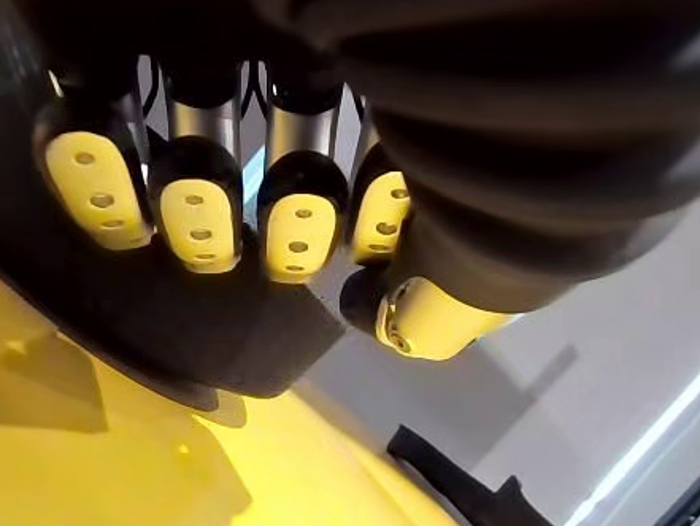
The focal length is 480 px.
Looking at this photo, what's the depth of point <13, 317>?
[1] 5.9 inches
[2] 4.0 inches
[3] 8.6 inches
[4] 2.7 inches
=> 2
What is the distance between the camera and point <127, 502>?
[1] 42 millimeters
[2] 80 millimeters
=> 2
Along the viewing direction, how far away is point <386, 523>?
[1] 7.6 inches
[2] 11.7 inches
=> 1
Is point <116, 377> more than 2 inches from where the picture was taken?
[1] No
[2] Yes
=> 2
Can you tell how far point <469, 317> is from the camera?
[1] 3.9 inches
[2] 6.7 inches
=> 1
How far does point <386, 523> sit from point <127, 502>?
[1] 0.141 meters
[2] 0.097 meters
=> 1
